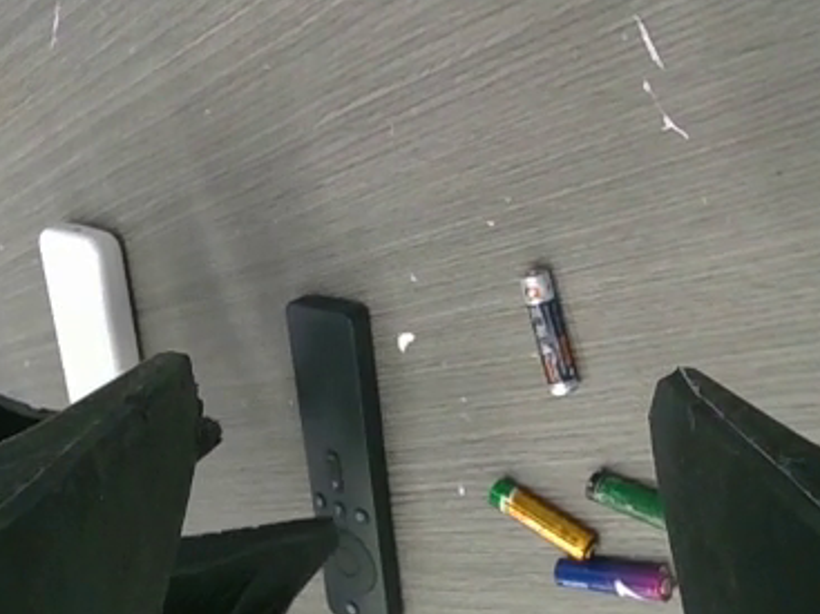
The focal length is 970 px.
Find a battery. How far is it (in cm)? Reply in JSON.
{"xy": [512, 496], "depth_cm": 35.4}
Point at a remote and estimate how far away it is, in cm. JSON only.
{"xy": [329, 322], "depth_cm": 38.6}
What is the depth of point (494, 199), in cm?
33.1
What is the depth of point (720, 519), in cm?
11.1
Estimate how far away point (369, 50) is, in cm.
34.6
